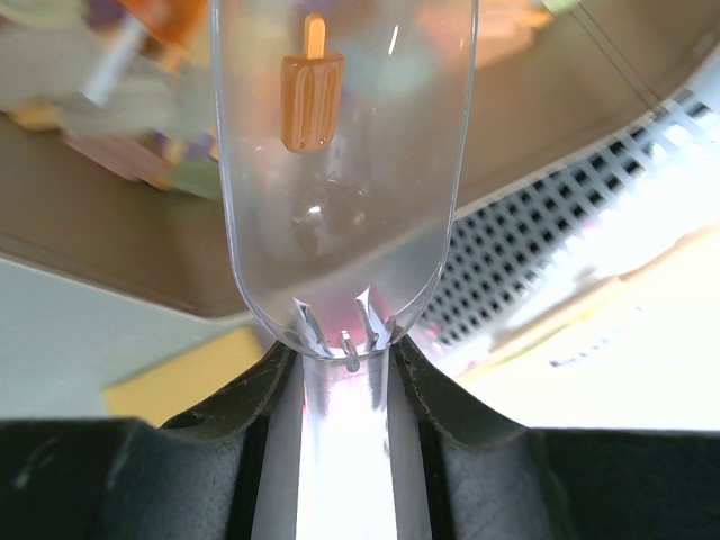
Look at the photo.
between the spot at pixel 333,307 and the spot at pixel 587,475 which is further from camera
spot at pixel 333,307

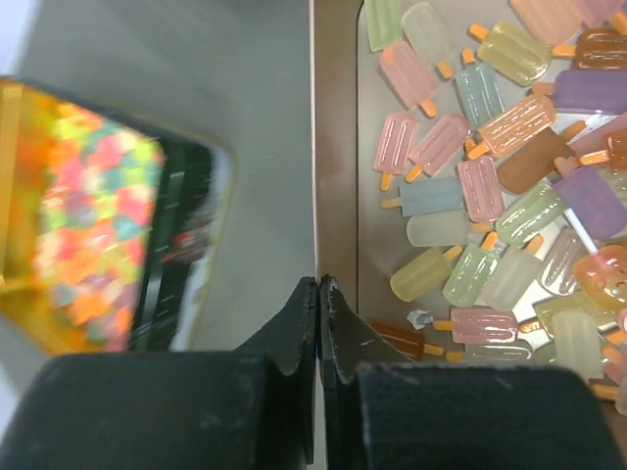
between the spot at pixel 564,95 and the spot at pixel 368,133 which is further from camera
spot at pixel 368,133

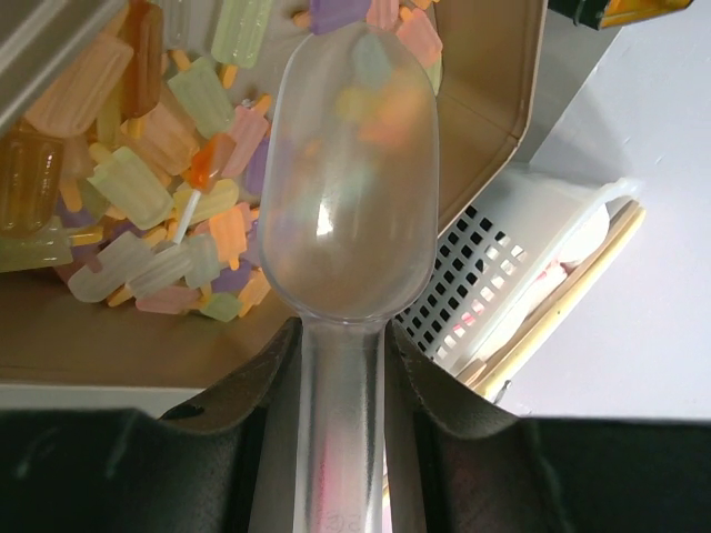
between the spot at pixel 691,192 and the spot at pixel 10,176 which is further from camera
spot at pixel 691,192

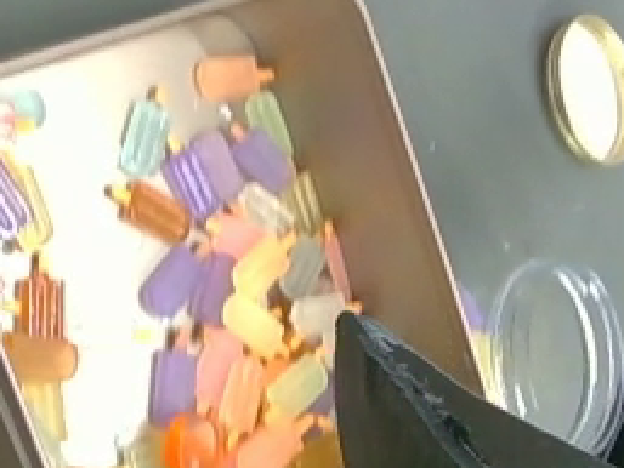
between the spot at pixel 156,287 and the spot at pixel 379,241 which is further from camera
spot at pixel 379,241

